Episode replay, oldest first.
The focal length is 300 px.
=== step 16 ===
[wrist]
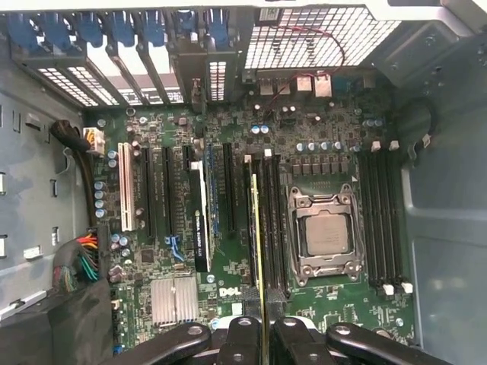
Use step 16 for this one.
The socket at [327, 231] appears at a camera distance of 12.2 inches.
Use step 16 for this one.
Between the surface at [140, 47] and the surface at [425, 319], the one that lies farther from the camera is the surface at [425, 319].
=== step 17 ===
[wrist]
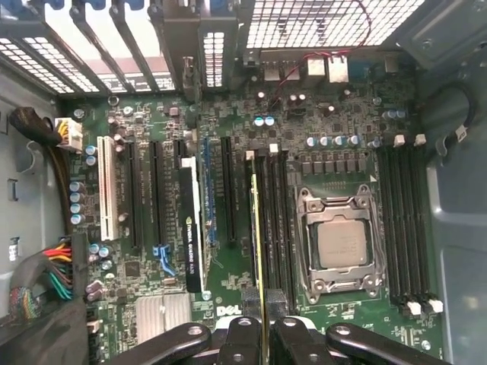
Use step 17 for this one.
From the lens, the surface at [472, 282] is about 9.5 inches away.
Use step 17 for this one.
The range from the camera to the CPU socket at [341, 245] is 10.5 inches.
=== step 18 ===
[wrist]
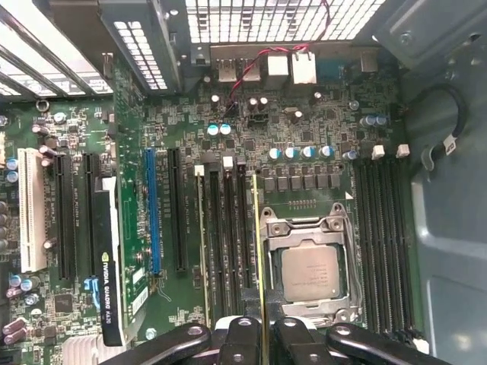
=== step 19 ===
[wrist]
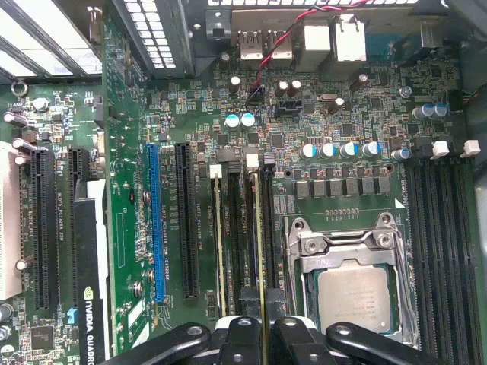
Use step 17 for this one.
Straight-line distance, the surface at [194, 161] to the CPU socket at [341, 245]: 6.0 inches.
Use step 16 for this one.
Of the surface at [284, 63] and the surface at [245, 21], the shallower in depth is the surface at [245, 21].
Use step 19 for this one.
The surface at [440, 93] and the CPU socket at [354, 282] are 5.4 inches apart.
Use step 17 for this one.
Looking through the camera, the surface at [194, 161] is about 7.8 inches away.
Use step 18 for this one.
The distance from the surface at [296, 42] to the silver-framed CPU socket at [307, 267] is 6.3 inches.
